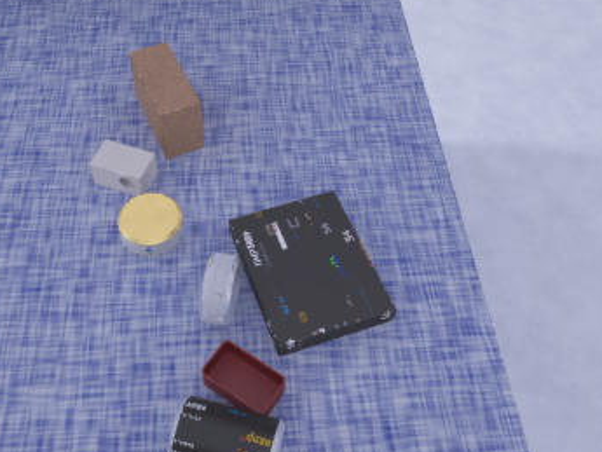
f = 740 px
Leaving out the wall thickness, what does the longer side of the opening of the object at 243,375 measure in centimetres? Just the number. 8.4
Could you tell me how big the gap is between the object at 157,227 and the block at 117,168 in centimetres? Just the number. 1.8
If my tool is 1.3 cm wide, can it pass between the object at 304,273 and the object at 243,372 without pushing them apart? Yes.
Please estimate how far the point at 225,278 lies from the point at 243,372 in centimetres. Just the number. 11.6
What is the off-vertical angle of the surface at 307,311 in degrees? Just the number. 90
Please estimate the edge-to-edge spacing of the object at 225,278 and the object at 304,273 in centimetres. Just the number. 1.0
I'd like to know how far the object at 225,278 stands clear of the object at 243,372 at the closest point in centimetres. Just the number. 1.9
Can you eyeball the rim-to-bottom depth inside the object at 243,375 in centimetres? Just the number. 2.6
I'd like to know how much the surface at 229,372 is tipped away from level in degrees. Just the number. 0
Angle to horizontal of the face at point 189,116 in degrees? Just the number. 89
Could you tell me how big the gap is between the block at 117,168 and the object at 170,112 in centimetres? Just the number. 2.5
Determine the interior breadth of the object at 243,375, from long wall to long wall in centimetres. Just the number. 4.8
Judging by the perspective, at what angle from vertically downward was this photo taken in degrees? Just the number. 35
